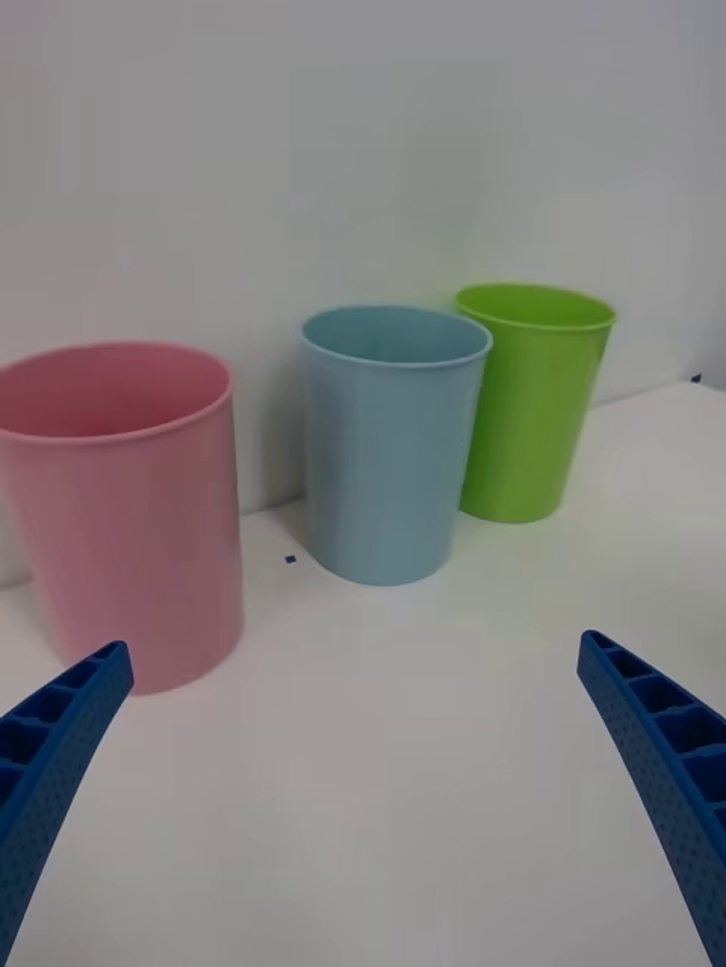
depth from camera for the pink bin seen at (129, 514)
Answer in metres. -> 0.362 m
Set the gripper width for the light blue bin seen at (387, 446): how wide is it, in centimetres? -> 14.7 cm
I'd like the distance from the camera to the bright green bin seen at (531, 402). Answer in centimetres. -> 58.0 cm
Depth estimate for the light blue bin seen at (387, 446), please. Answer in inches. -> 19.1 in
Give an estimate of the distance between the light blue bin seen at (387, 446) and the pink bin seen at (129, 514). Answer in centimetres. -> 21.0 cm
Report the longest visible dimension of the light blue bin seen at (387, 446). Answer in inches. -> 10.5 in
